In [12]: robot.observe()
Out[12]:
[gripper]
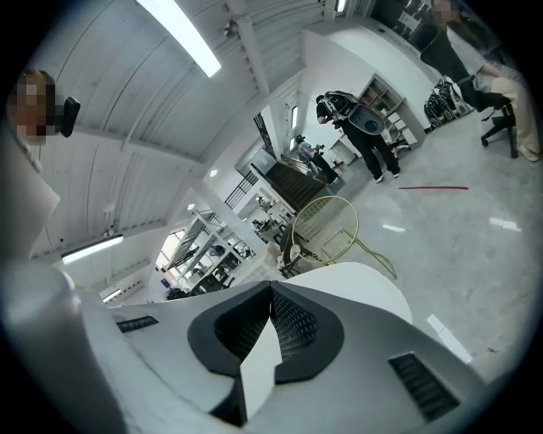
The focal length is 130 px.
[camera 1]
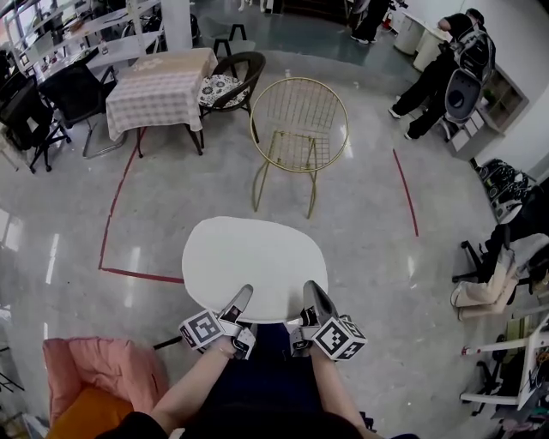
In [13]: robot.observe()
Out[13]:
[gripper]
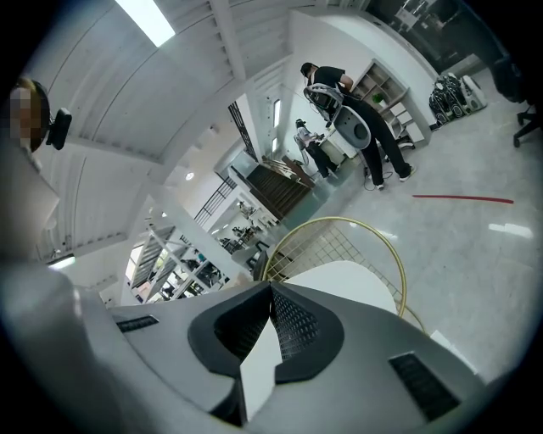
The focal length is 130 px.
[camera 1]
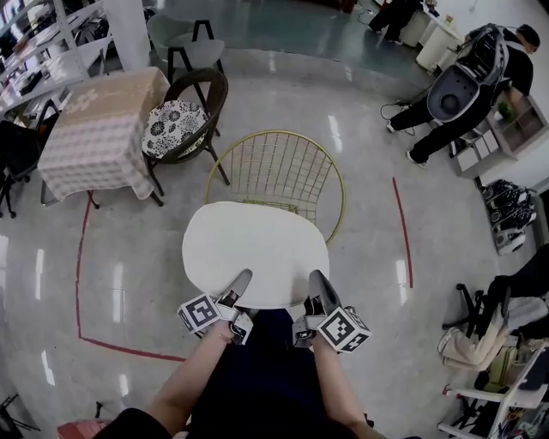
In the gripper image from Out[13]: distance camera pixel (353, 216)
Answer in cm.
148
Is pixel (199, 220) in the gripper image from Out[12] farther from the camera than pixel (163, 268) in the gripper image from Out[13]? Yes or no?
Yes
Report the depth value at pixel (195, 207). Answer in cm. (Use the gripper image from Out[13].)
610
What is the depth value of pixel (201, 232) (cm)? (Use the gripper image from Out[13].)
180
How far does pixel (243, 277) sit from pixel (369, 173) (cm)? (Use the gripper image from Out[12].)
272
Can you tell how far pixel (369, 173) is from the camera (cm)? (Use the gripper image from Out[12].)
204
